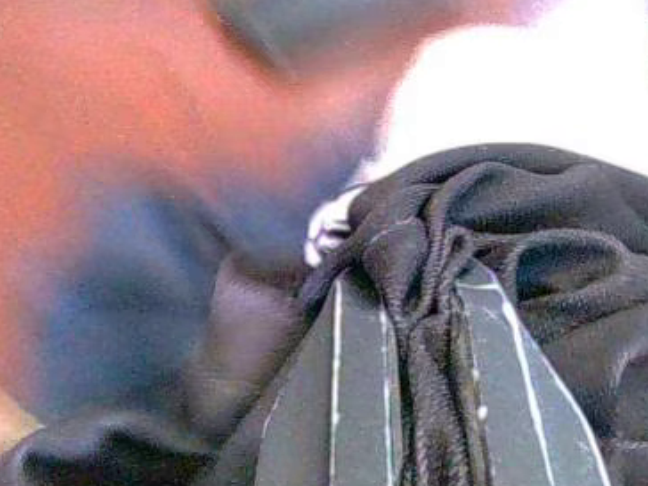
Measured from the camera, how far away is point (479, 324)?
86mm

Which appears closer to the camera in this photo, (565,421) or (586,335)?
(565,421)

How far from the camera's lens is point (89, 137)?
1.031 ft

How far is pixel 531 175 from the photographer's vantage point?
0.409 ft

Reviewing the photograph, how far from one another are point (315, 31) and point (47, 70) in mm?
132

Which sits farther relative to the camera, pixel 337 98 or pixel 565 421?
pixel 337 98

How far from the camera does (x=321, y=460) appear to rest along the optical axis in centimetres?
7.1

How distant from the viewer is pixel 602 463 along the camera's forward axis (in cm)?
7.2

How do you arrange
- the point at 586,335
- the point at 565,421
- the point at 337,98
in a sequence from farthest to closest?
the point at 337,98, the point at 586,335, the point at 565,421

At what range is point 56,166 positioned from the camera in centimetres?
30.3

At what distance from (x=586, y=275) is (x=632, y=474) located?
0.100 feet

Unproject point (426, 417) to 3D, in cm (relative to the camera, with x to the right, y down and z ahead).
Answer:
(1.1, 1.9, 7.9)

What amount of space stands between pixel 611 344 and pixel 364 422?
0.159 ft

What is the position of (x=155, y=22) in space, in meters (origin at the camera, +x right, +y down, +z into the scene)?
(-0.087, -0.114, 0.368)

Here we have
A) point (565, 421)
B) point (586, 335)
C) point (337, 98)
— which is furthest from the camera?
point (337, 98)

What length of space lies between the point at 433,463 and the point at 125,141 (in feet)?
0.871

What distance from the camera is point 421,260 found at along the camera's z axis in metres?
0.098

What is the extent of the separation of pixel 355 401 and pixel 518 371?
0.062 ft

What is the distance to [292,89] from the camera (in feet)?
1.120

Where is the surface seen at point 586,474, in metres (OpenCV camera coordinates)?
(0.025, 0.022, 0.070)

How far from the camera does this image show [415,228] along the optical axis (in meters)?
0.102

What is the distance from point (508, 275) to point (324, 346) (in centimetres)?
3.4
